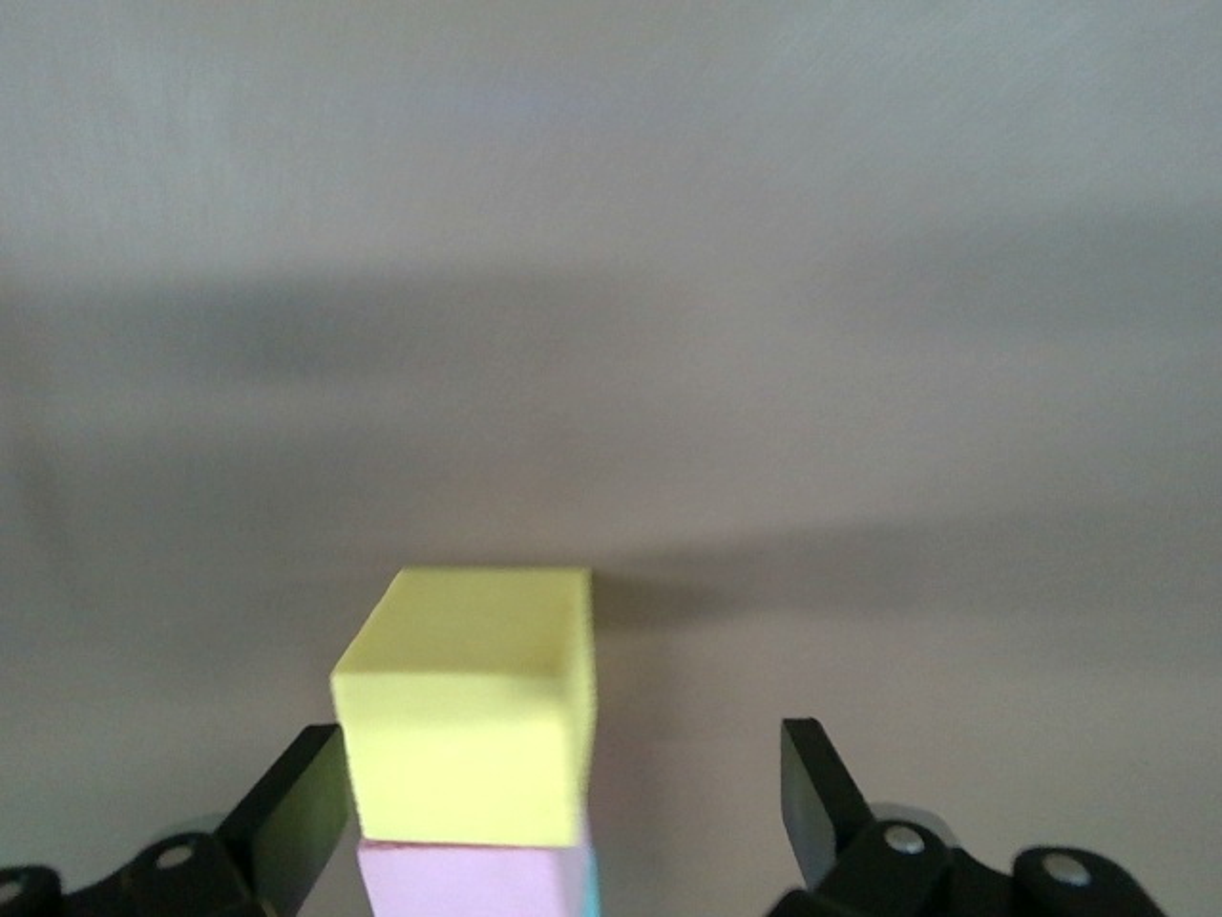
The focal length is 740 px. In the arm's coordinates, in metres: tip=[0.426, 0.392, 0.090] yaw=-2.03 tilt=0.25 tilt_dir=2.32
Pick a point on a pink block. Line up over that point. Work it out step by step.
Pink block: pixel (413, 879)
Where the gripper would land: (603, 551)
Error right in the image ~ -0.048 m
Error up in the image ~ -0.070 m
Image right, in the arm's axes = (cos(yaw), sin(yaw)) = (cos(-2.03), sin(-2.03)) = (-0.443, -0.896)
Image up, in the arm's axes = (-sin(yaw), cos(yaw)) = (0.896, -0.443)
Move = error right * image right + error up * image up = -0.048 * (-0.443, -0.896) + (-0.070) * (0.896, -0.443) = (-0.041, 0.074) m
New position = tip + move = (0.426, 0.392) + (-0.041, 0.074) = (0.385, 0.466) m
Distance to move = sqrt((-0.041)**2 + 0.074**2) = 0.085 m
Lined up before moving (within 0.02 m)? 0.085 >= 0.02, so no
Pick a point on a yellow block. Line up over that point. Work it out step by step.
Yellow block: pixel (464, 679)
Where the gripper would land: (603, 551)
Error right in the image ~ -0.029 m
Error up in the image ~ -0.003 m
Image right, in the arm's axes = (cos(yaw), sin(yaw)) = (cos(-2.03), sin(-2.03)) = (-0.443, -0.896)
Image up, in the arm's axes = (-sin(yaw), cos(yaw)) = (0.896, -0.443)
Move = error right * image right + error up * image up = -0.029 * (-0.443, -0.896) + (-0.003) * (0.896, -0.443) = (0.010, 0.027) m
New position = tip + move = (0.426, 0.392) + (0.010, 0.027) = (0.436, 0.419) m
Distance to move = sqrt(0.010**2 + 0.027**2) = 0.029 m
Lined up before moving (within 0.02 m)? 0.029 >= 0.02, so no
